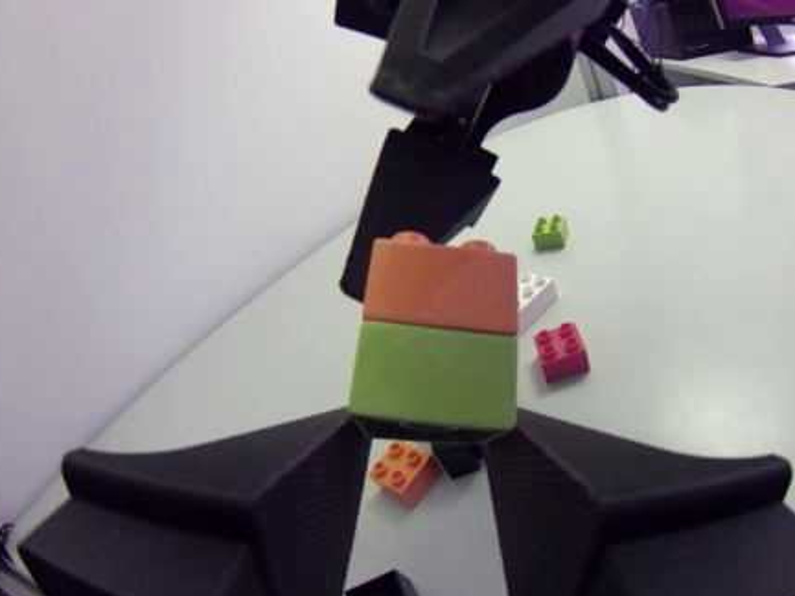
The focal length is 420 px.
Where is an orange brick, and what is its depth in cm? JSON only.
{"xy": [440, 284], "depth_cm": 8.9}
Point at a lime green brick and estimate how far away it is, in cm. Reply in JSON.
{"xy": [435, 374], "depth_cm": 8.3}
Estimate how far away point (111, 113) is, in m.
0.453
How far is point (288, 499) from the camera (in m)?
0.050
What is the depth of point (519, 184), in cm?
57.9
